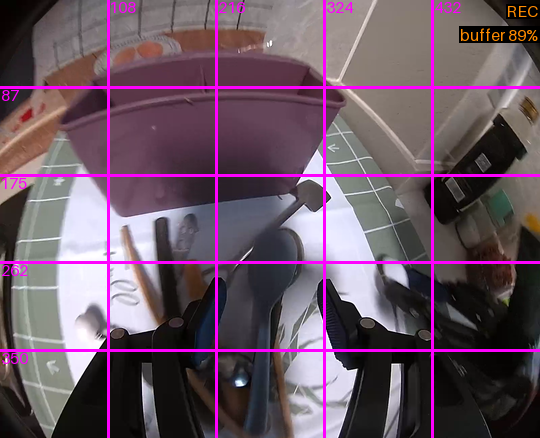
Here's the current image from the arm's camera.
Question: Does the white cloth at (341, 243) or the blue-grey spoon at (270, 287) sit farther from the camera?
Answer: the white cloth

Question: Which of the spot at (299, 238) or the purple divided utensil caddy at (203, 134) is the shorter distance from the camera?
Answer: the purple divided utensil caddy at (203, 134)

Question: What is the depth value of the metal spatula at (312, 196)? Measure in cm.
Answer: about 20.6 centimetres

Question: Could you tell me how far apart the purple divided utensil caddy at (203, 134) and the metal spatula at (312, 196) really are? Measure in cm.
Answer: about 13.0 centimetres

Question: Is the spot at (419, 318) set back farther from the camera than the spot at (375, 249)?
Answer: no

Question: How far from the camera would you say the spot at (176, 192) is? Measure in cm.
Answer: about 14.7 centimetres

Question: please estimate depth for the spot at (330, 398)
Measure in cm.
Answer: about 11.7 centimetres

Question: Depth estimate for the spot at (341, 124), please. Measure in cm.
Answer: about 27.3 centimetres

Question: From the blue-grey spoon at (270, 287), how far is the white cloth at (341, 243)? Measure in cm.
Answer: about 8.4 centimetres

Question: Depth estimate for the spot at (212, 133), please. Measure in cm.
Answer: about 10.8 centimetres

